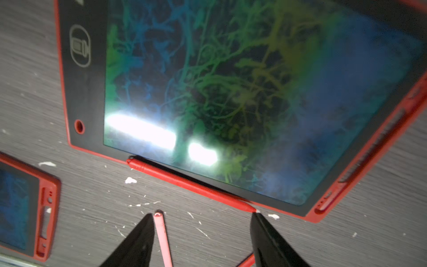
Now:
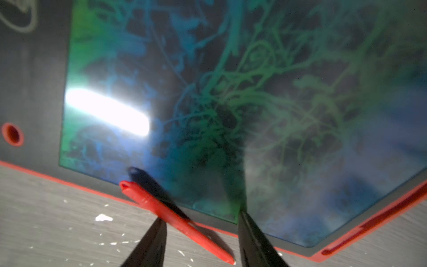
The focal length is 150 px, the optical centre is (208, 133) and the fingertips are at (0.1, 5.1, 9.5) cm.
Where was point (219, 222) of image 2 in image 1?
[214, 182]
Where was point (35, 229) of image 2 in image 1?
[86, 192]
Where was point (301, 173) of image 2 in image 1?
[265, 132]
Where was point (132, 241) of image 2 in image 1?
[152, 203]
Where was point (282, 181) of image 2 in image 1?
[252, 140]
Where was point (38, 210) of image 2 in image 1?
[89, 175]
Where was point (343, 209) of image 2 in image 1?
[316, 162]
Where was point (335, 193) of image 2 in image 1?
[301, 147]
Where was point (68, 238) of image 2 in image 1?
[107, 200]
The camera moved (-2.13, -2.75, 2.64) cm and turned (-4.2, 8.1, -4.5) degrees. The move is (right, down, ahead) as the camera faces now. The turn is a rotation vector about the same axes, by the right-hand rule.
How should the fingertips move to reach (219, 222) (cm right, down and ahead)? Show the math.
In image 1: (214, 182)
Lens distortion: small
Corrected for the turn = (214, 182) rotated by (4.2, -8.1, 4.5) degrees = (189, 170)
Disparity in y = 170 - 222 = -52 px
Pixels from centre = 170 - 133 = 37 px
Depth = (focal length · move down - pixels from centre · move ahead) / disparity = (150 · (-2.75) - 37 · 2.64) / (-52) = (-412.5 - 97.68) / (-52) = -510.18 / (-52) = 9.8 cm
Right of the camera ≈ 0.7 cm
Down from the camera ≈ 5.4 cm
Offset = (right, down, depth) - fingertips = (0.7, 5.4, 9.8) - (0.1, 5.1, 9.5) = (0.6, 0.3, 0.3) cm
If I closed now, would that point be between the fingertips? yes
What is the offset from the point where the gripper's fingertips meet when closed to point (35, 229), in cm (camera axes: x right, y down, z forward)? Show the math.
In image 1: (86, 192)
Lens distortion: small
Corrected for the turn = (86, 192) rotated by (4.2, -8.1, 4.5) degrees = (45, 175)
Disparity in y = 175 - 229 = -54 px
Pixels from centre = 175 - 133 = 42 px
Depth = (focal length · move down - pixels from centre · move ahead) / disparity = (150 · (-2.75) - 42 · 2.64) / (-54) = (-412.5 - 110.88) / (-54) = -523.38 / (-54) = 9.7 cm
Right of the camera ≈ -11.3 cm
Down from the camera ≈ 5.8 cm
Offset = (right, down, depth) - fingertips = (-11.3, 5.8, 9.7) - (0.1, 5.1, 9.5) = (-11.4, 0.7, 0.2) cm
If I closed now, would that point be between the fingertips? no
